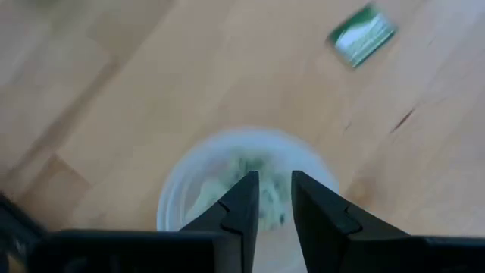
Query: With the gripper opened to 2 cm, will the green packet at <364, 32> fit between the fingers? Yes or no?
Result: no
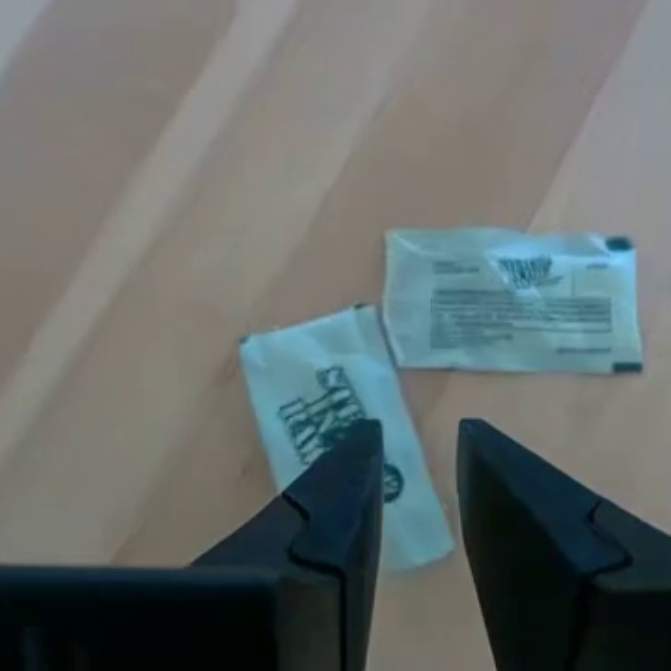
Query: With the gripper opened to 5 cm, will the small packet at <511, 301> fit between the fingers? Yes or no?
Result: yes
